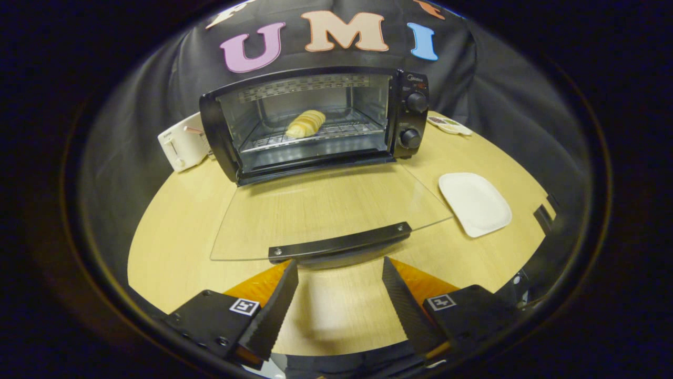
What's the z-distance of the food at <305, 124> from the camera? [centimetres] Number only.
23.9
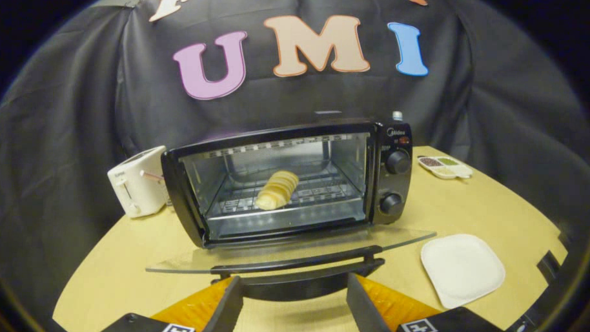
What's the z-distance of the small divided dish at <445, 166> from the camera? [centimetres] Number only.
54.9
